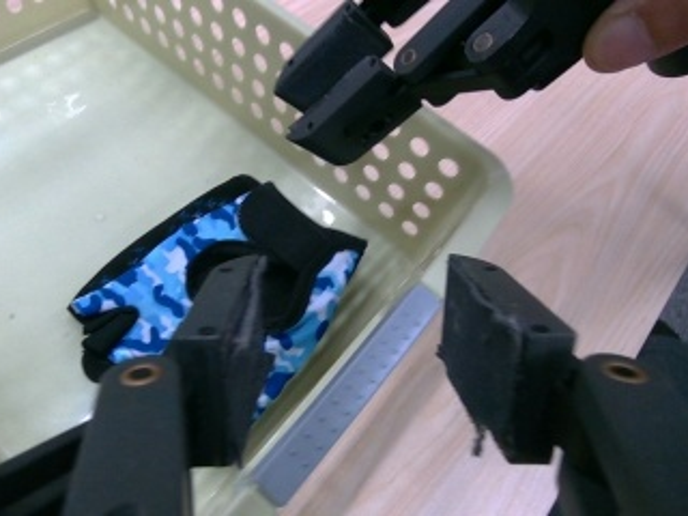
**Question:** Depth of the spot at (560, 396) from the viewer?
**Answer:** 7.3cm

**Question:** Need the closer of the spot at (542, 78) and the spot at (603, 267) to the camera.
**Answer:** the spot at (542, 78)

**Question:** Work out how far the spot at (618, 347) is from the camera's viewpoint.
**Answer:** 25.5cm

**Question:** Say which is nearer to the lens: the spot at (201, 411) or the spot at (158, 93).
**Answer:** the spot at (201, 411)

**Question:** How much distance separates the camera from the spot at (525, 209)?
**Answer:** 28.4cm

